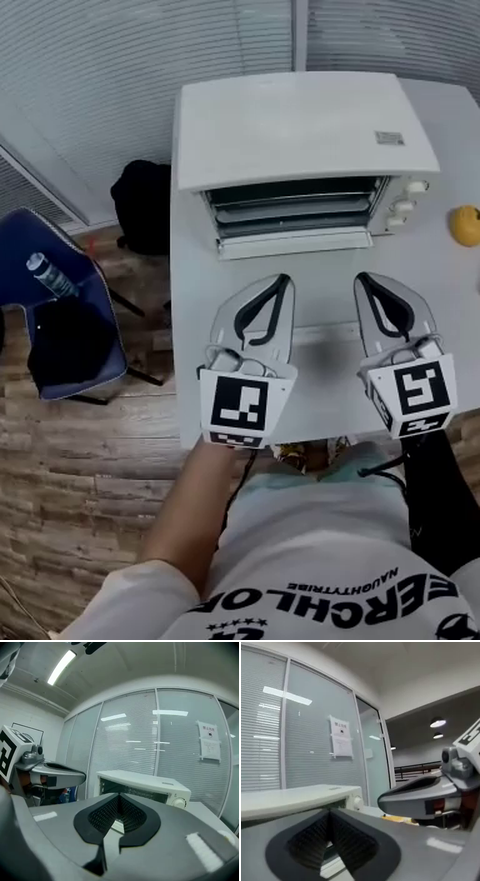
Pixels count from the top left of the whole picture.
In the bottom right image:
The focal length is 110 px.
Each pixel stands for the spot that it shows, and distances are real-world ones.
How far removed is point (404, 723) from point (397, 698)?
3222 mm

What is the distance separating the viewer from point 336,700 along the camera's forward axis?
1279mm

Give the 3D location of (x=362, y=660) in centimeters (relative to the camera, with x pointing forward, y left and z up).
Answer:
(208.0, -21.9, 229.0)

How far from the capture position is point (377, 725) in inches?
89.54

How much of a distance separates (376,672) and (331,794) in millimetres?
3364

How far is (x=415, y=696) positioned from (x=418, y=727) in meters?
4.056

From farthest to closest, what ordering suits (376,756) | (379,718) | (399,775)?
(399,775) → (379,718) → (376,756)

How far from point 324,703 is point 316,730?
0.388 metres

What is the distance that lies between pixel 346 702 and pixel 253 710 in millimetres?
1197

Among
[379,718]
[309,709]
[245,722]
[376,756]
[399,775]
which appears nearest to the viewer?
[245,722]

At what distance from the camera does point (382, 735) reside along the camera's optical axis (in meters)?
2.341

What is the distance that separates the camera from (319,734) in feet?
3.250

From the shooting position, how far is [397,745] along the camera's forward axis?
6.635 meters

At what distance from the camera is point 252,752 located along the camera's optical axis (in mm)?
499

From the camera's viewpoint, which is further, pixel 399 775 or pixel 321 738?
pixel 399 775

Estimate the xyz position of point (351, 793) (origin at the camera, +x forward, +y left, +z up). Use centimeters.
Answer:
(36.6, 2.6, -10.5)

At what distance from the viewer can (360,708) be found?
1.817 m

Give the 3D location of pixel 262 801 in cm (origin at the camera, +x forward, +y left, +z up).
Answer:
(18.7, 21.9, -10.2)

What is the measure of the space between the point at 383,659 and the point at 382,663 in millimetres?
187

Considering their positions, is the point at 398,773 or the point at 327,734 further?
the point at 398,773

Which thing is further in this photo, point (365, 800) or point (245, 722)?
point (365, 800)

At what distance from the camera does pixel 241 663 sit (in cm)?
37.2

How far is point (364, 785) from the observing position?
1.479 metres
